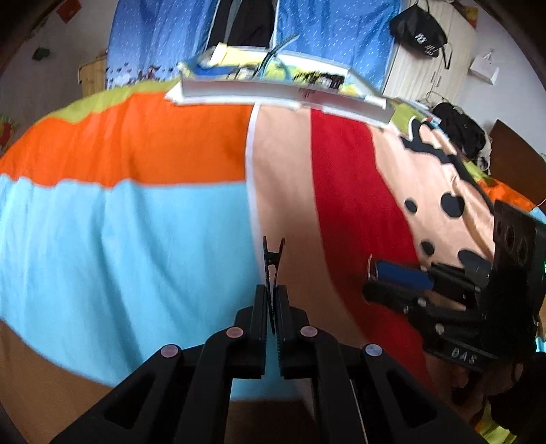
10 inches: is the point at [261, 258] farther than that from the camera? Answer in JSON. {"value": false}
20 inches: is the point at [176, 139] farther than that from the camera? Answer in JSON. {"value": false}
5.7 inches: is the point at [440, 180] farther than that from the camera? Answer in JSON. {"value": true}
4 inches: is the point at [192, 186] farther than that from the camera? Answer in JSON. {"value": true}
